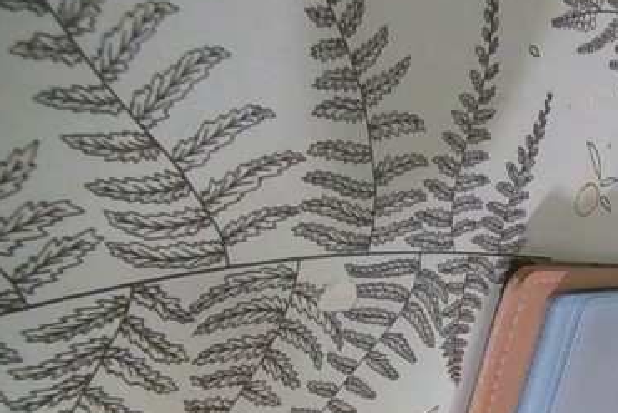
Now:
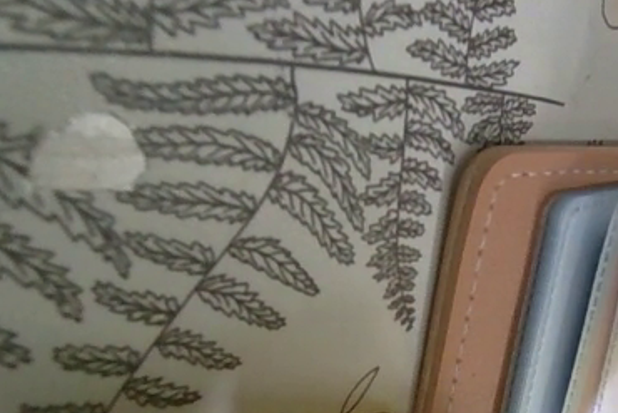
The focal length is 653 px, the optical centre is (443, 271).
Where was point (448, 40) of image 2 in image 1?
[491, 234]
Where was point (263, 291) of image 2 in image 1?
[391, 360]
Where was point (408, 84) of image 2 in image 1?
[469, 256]
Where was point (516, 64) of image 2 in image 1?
[525, 241]
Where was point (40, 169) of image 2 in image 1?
[321, 303]
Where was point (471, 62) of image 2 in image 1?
[502, 243]
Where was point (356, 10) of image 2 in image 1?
[450, 226]
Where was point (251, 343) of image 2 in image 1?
[382, 386]
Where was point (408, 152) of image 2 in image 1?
[466, 290]
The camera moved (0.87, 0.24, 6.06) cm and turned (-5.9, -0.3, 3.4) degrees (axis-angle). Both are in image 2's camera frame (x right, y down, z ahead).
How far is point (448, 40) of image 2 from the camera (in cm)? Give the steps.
Same point in image 1: (491, 234)
Lens distortion: small
Corrected for the turn = (491, 234) rotated by (5.9, 0.3, -3.4) degrees = (491, 163)
Shift in y = 163 - 40 = 123 px
Pixels from centre = 163 - 271 = -108 px
Depth = (focal length · move down - pixels from centre · move ahead) / shift = (653 · 0.24 - (-108) · 6.06) / 123 = (156.72 - (-654.48)) / 123 = 811.2 / 123 = 6.6 cm
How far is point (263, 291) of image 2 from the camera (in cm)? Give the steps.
Same point in image 1: (391, 360)
Lens distortion: small
Corrected for the turn = (391, 360) rotated by (5.9, 0.3, -3.4) degrees = (398, 295)
Shift in x = 398 - 263 = 135 px
Pixels from centre = 398 - 443 = -45 px
Depth = (focal length · move right - pixels from centre · move ahead) / shift = (653 · 0.87 - (-45) · 6.06) / 135 = (568.11 - (-272.7)) / 135 = 840.81 / 135 = 6.2 cm
